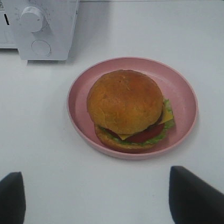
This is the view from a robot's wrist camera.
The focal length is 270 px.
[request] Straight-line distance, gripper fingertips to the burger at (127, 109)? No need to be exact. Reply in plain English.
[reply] Roughly 9 inches.
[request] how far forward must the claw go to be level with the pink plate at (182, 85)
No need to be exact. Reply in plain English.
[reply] 13 inches more.
